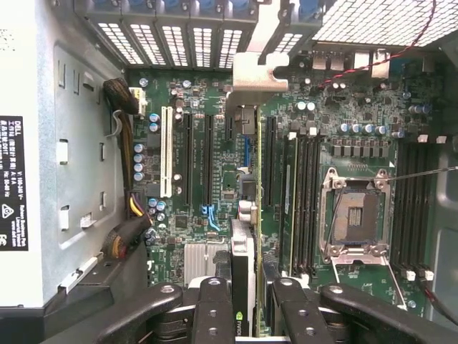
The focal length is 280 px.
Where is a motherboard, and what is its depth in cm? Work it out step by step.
Location: (339, 136)
Edges: (134, 171), (431, 188)
Span in pixels = √((431 − 134)² + (188 − 171)²) = 297 px
Physical span ≈ 31.1 cm
Distance = focal length × physical span ÷ span in pixels = 280 × 31.1 ÷ 297 = 29.3 cm
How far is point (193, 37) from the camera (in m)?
0.196
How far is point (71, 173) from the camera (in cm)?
17.0
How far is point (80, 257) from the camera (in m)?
0.182
